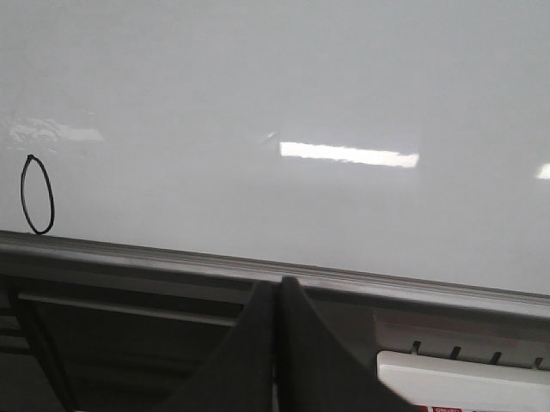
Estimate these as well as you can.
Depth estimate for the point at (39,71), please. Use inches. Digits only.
14.6

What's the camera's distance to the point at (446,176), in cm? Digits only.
32.8

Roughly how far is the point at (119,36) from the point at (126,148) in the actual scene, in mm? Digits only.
93

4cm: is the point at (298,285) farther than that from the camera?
Yes

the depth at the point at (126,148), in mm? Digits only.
364

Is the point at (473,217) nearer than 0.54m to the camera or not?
Yes

